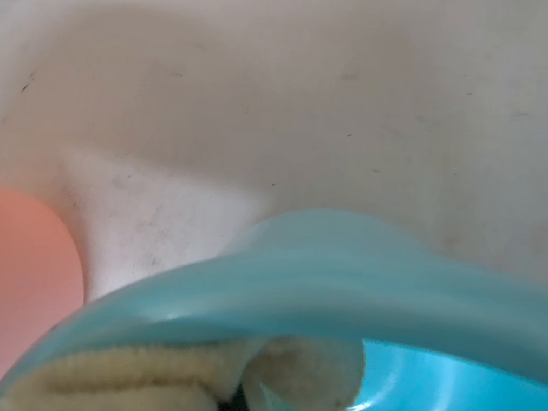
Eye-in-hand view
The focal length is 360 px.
- Tell me the distance between point (232, 53) and point (357, 152). Give it in inches. Round it. Tell me briefly.
- Looks like 5 in.
- For this image, is point (330, 207) less than 20 in away from the camera?
- Yep.
- Find the depth of point (232, 53). Give it in inches. Round it. Tell me briefly.
- 12 in.
- Between point (360, 91) and point (545, 202), how far is it? Give it in inches. Round it. Tell me briefly.
- About 5 in apart.
- I need the actual distance from point (484, 43) to point (330, 207), not the on-screen one. Give it in inches. Round it. Tell me briefly.
- Approximately 6 in.
- What depth does the camera see point (357, 152) at? Give it in inches. Round it. Tell me briefly.
- Roughly 12 in.
- Estimate how far from the lens point (484, 43) is. Give it in inches. Round it. Tell me briefly.
- Looks like 12 in.
